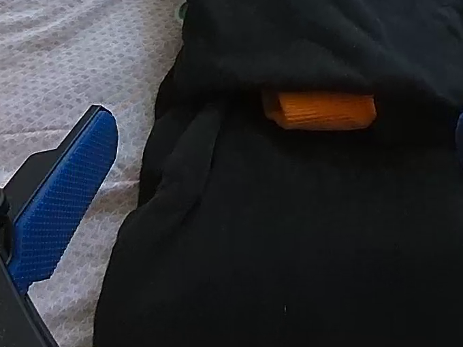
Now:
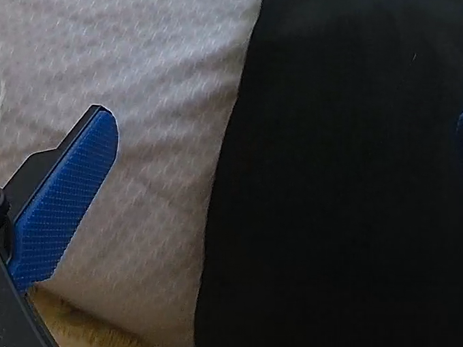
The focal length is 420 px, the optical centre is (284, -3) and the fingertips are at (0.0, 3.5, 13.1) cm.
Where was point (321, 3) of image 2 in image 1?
[168, 275]
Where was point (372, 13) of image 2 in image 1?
[229, 282]
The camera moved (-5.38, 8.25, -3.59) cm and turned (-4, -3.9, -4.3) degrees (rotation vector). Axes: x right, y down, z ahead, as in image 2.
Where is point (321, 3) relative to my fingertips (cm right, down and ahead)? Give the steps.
Same point in image 1: (168, 275)
Lens distortion: too large to triangulate
Estimated depth ≈ 16.6 cm
Right of the camera = (x − centre x) × depth / focal length = (321 − 284) × 16.6 / 420 = 1.5 cm
Down from the camera = (y − centre y) × depth / focal length = (3 − (-3)) × 16.6 / 420 = 0.2 cm
From the fingertips = (right, down, depth) − fingertips = (1.5, 0.2, 16.6) − (0.0, 3.5, 13.1) = (1.5, -3.3, 3.5) cm
Between the fingers? no
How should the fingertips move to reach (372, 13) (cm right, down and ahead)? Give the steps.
Same point in image 1: (229, 282)
Lens distortion: too large to triangulate
Estimated depth ≈ 17.1 cm
Right of the camera = (x − centre x) × depth / focal length = (372 − 284) × 17.1 / 420 = 3.6 cm
Down from the camera = (y − centre y) × depth / focal length = (13 − (-3)) × 17.1 / 420 = 0.7 cm
From the fingertips = (right, down, depth) − fingertips = (3.6, 0.7, 17.1) − (0.0, 3.5, 13.1) = (3.6, -2.8, 4.0) cm
Between the fingers? no
